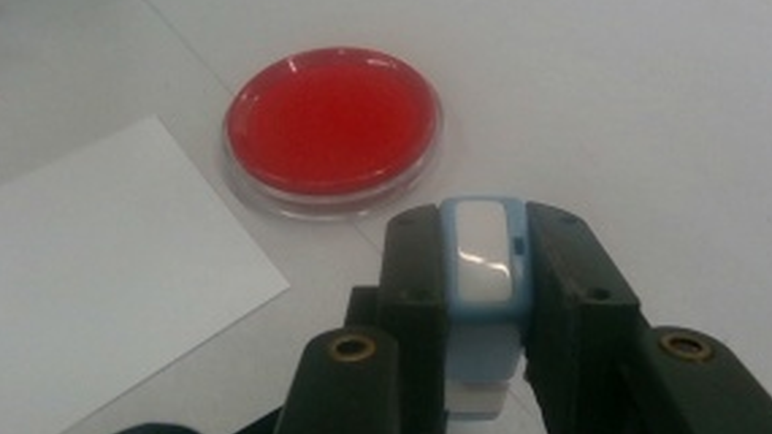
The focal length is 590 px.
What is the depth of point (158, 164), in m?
0.219
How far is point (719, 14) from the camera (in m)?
0.277
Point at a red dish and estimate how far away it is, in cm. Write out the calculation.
Location: (334, 128)
Edges: (226, 131), (440, 131)
Size in the image = 440 - 226 = 214 px
Physical size ≈ 7.6 cm
Depth = focal length × physical size / size in the image = 590 × 7.6 / 214 = 21.0 cm
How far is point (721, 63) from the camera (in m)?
0.255
